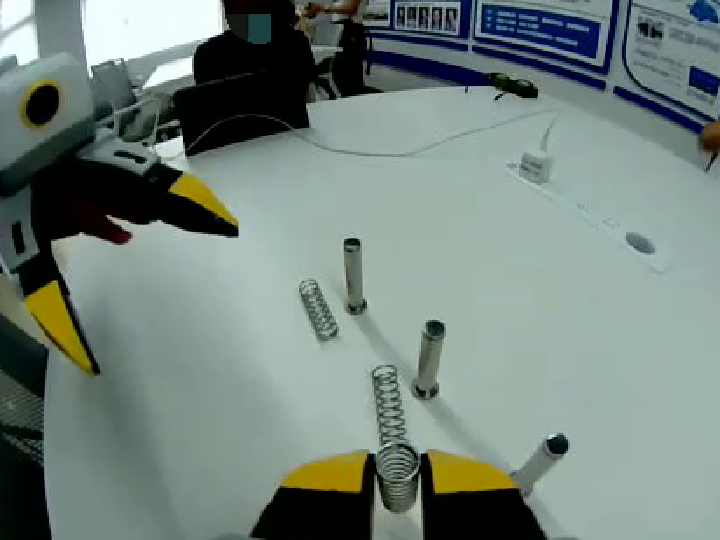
Which of these two is further from the camera: the point at <575, 79>, the point at <526, 469>? Tell me briefly.
=> The point at <575, 79> is further.
I need the actual distance from the point at <243, 283> to the point at <411, 93>, not the on-screen one. Use millimeters. No need to be exact. Tell me briefly.
=> Somewhere around 720mm.
What depth would a depth sensor at the camera report for the point at <210, 308> in millimeters? No need to be exact. Tell me briefly.
=> Close to 280mm.
Of the two, the point at <677, 345> and the point at <609, 289>, which is closest to the camera? Tell me briefly.
=> The point at <677, 345> is closer.
Please report the distance between the lens and the point at <411, 93>. Use millimeters. No need to be exact. Tell me briefly.
=> Its depth is about 824mm.
Next, the distance between the point at <609, 289> and the point at <677, 345>. Use millimeters. No need to be exact. Tell me briefly.
=> About 84mm apart.
